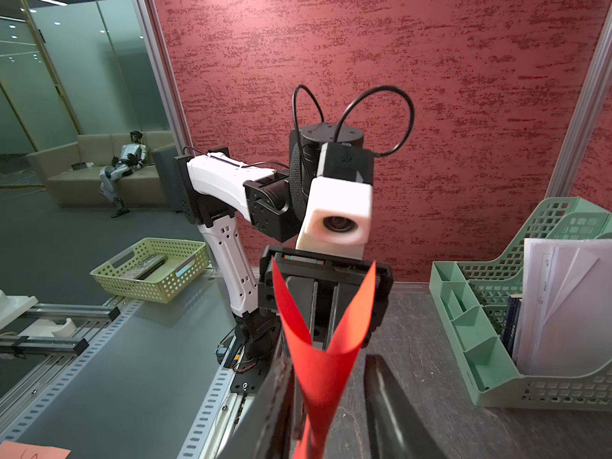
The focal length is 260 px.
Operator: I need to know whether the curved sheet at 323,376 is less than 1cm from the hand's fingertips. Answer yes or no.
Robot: No.
